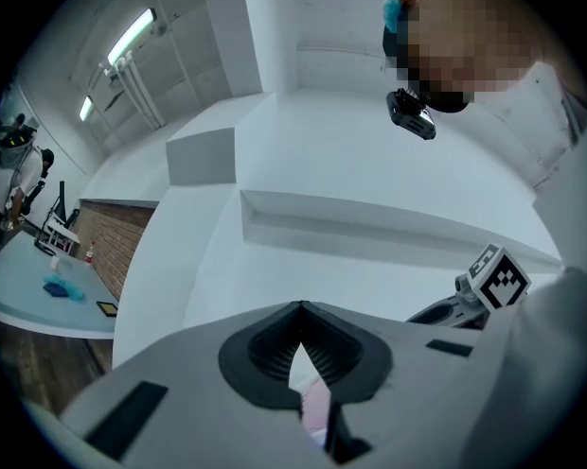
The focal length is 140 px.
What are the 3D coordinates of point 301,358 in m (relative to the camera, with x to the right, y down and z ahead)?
(0.025, 0.411, 0.383)

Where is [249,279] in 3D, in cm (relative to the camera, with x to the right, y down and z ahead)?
(-16.8, 17.2, 51.8)

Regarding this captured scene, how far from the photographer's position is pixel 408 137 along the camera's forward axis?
61.0 cm

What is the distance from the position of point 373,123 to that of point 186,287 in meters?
1.207

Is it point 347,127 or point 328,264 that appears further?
point 347,127

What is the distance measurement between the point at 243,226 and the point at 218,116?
511 mm

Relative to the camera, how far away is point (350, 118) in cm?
71.0

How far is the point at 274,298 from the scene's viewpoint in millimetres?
482

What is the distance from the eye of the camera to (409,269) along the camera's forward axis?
47.5cm

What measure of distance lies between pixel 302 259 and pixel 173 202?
578mm

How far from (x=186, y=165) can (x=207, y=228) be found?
33.5 cm

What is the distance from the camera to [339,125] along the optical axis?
0.669 m

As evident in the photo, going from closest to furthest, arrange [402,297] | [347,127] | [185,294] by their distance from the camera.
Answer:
[185,294]
[402,297]
[347,127]

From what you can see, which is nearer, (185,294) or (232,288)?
(185,294)

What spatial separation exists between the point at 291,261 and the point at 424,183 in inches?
25.55

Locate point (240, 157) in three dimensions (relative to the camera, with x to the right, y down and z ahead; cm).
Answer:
(-19.4, -27.8, 46.1)

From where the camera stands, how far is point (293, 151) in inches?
22.59

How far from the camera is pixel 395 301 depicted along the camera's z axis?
434 millimetres

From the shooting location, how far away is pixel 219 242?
427 millimetres

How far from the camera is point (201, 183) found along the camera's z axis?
19.90 inches

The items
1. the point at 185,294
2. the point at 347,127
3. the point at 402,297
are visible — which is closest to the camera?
the point at 185,294

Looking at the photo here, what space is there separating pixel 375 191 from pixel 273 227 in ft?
1.389

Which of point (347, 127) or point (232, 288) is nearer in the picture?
point (232, 288)
